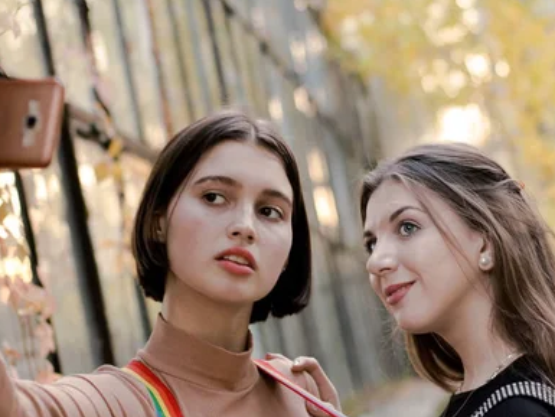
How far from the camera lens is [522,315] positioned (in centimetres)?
233

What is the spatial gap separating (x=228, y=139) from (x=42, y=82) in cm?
77

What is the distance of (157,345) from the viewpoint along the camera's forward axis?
204cm

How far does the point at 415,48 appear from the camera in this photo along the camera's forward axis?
1142cm

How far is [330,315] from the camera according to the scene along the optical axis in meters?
10.2

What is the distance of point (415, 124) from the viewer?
1624cm

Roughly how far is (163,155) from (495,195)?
76cm

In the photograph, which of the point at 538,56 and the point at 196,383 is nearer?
the point at 196,383

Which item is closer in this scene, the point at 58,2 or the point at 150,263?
the point at 150,263

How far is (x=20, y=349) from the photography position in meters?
2.93

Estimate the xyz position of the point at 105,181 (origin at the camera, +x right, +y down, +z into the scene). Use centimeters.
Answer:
(-63, -10, 415)

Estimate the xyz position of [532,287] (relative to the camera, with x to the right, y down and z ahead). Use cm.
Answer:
(53, 17, 237)

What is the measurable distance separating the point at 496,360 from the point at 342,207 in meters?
9.99

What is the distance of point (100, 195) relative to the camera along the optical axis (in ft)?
13.3

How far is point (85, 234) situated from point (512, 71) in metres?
8.27

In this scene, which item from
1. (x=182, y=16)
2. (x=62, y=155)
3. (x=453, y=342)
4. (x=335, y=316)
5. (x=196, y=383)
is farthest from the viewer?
(x=335, y=316)

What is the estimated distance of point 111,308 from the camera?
157 inches

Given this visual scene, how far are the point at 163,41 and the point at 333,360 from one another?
4531 mm

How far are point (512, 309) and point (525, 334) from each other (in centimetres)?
7

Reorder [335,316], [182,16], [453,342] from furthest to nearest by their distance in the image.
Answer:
1. [335,316]
2. [182,16]
3. [453,342]

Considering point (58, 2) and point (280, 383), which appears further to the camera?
point (58, 2)

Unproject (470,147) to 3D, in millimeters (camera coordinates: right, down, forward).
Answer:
(431, -135, 2540)

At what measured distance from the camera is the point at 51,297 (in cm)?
291
